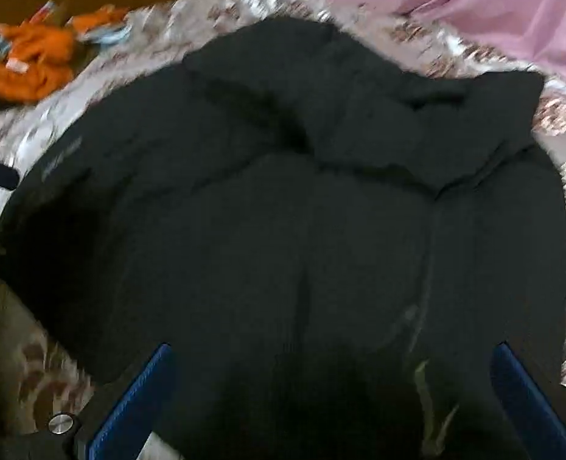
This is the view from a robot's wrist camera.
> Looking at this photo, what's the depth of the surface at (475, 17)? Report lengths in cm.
98.2 centimetres
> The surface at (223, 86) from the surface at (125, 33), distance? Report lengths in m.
0.783 metres
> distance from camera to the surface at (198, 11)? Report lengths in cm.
121.2 centimetres
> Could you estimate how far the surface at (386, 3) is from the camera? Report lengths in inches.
47.5 inches
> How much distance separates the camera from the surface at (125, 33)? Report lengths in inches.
35.8 inches
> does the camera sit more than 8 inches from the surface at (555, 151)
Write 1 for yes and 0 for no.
1
